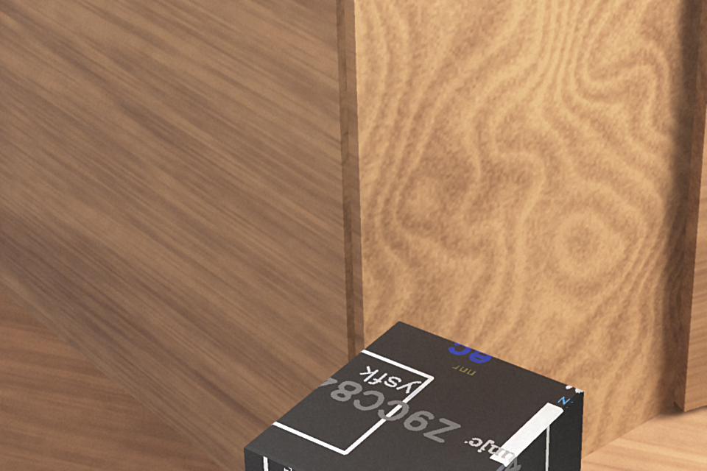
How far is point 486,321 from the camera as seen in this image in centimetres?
78.6

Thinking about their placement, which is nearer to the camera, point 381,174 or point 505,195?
point 381,174

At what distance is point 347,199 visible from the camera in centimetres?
71.6

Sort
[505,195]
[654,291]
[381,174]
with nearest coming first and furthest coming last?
[381,174]
[505,195]
[654,291]

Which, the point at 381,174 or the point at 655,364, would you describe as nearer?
the point at 381,174

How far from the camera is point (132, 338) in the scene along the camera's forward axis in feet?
2.926

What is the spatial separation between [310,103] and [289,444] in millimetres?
168

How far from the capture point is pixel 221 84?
2.470 ft

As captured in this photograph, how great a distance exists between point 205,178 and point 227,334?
0.070 m

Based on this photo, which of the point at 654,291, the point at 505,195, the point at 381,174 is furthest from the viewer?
the point at 654,291

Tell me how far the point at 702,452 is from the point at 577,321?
3.64 inches

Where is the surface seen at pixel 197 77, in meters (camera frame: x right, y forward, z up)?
(-0.059, 0.765, 0.060)

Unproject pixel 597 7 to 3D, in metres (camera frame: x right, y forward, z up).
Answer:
(0.091, 0.753, 0.085)

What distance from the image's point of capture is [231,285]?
80.2 cm

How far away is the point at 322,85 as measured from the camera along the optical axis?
27.51 inches

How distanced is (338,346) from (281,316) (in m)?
0.035

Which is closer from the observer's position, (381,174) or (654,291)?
(381,174)

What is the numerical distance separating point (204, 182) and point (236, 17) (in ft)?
0.282

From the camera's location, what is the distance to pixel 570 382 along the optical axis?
0.838m

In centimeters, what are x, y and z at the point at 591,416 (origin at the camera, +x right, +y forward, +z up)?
(10.1, 85.8, -7.7)

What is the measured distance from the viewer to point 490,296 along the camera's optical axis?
781 mm

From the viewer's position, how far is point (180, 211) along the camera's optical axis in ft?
2.671

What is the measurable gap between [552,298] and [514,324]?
0.021 m
